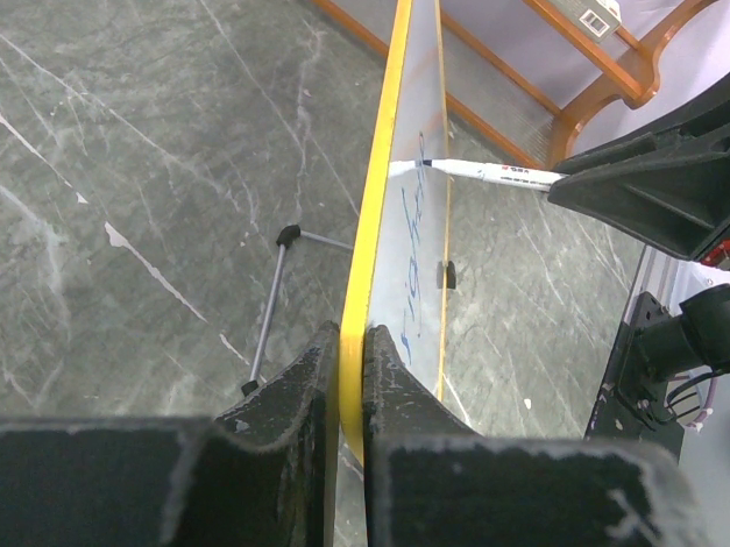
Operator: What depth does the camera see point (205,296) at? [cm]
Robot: 36.8 centimeters.
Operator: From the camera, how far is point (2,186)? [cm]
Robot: 33.3 centimeters.
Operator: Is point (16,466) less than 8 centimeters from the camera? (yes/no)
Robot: Yes.
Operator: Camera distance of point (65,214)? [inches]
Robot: 13.6 inches.
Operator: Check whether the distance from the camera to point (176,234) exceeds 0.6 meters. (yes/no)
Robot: No.
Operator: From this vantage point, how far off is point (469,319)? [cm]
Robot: 49.1 centimeters.
